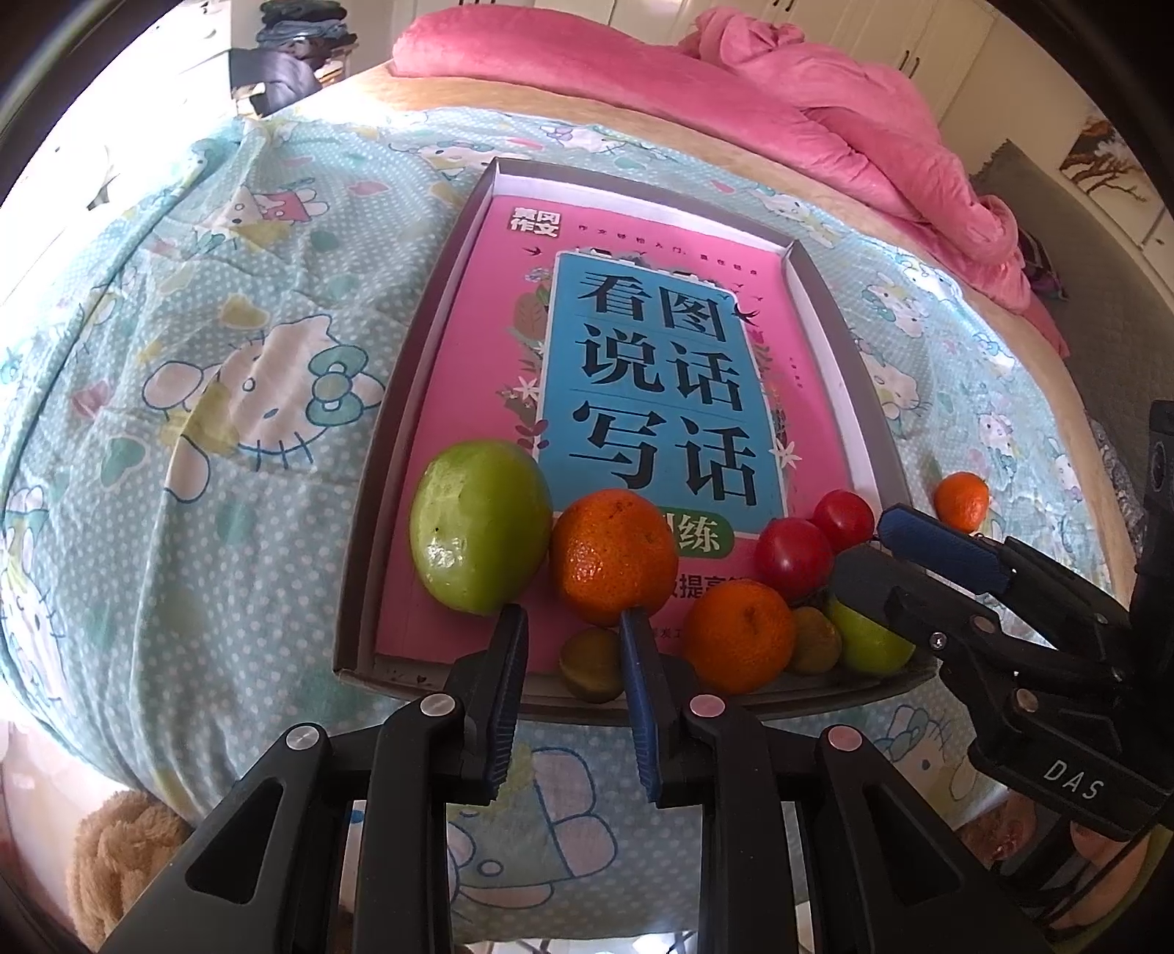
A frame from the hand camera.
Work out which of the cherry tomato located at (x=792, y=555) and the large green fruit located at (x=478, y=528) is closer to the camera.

Looks like the large green fruit.

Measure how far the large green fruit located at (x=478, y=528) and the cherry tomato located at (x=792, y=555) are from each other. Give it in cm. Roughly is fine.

11 cm or so.

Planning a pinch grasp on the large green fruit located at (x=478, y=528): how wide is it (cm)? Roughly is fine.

I'd put it at 4 cm.

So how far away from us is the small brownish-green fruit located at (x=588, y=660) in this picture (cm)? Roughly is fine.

I'd say 12 cm.

